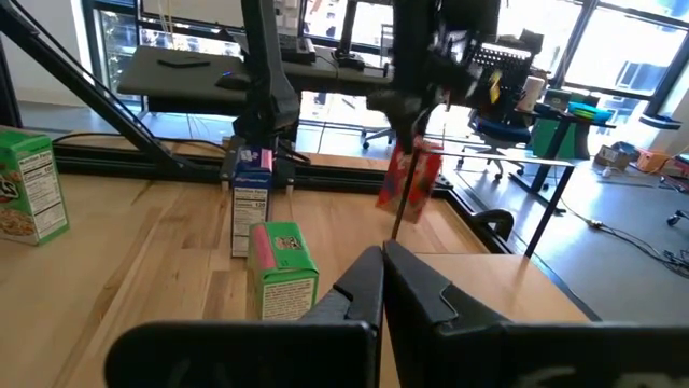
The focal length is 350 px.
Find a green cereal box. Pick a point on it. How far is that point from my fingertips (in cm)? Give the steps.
Where the fingertips would meet: at (383, 253), depth ≈ 10.9 cm
Green cereal box: at (32, 206), depth ≈ 37.1 cm
Ahead = object depth - fingertip depth = 37.1 - 10.9 = 26.2 cm
Right of the fingertips ≈ -35.1 cm
Down from the fingertips ≈ -0.6 cm
Straight-line distance = √(ahead² + right² + down²) = √(26.2² + (-35.1)² + (-0.6)²) = 43.8 cm
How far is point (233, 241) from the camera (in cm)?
42.0
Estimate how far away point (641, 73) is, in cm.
423.6
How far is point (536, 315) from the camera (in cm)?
36.7
